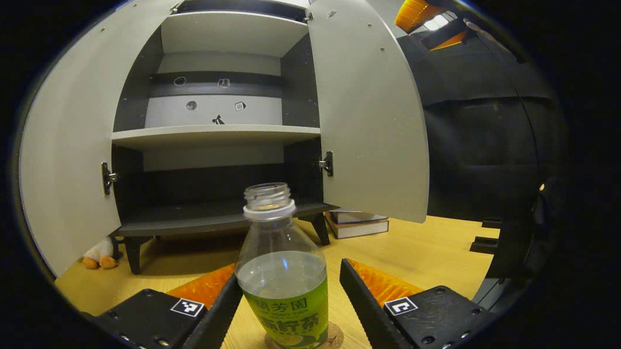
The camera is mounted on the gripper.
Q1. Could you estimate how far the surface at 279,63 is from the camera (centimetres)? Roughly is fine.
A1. about 67 centimetres

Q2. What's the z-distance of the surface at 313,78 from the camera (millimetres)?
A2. about 471 millimetres

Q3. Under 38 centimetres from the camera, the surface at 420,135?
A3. yes

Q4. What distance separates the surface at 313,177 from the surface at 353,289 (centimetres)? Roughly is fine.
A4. about 40 centimetres

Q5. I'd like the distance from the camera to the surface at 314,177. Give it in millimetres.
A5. about 492 millimetres

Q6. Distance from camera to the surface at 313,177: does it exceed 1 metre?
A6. no

